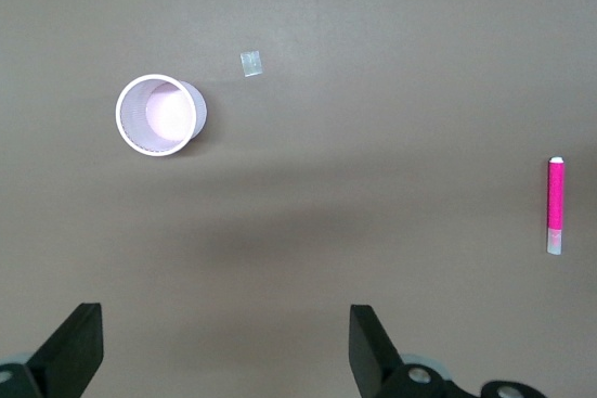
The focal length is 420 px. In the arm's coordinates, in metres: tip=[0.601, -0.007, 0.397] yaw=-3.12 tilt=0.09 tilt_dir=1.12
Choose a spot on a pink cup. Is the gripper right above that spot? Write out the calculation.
Pink cup: at (159, 115)
Going straight down, the gripper lands at: (258, 150)
Error right in the picture ~ -0.131 m
Error up in the picture ~ 0.048 m
Picture right, in the arm's axes = (cos(yaw), sin(yaw)) = (cos(-3.12), sin(-3.12)) = (-1.000, -0.022)
Picture up, in the arm's axes = (-sin(yaw), cos(yaw)) = (0.022, -1.000)
Move = error right * picture right + error up * picture up = -0.131 * (-1.000, -0.022) + 0.048 * (0.022, -1.000) = (0.132, -0.045) m
Target = tip + move = (0.601, -0.007) + (0.132, -0.045) = (0.733, -0.052) m
Length of the move = sqrt(0.132**2 + (-0.045)**2) = 0.139 m
Lined up (within 0.02 m)? 0.139 >= 0.02, so no
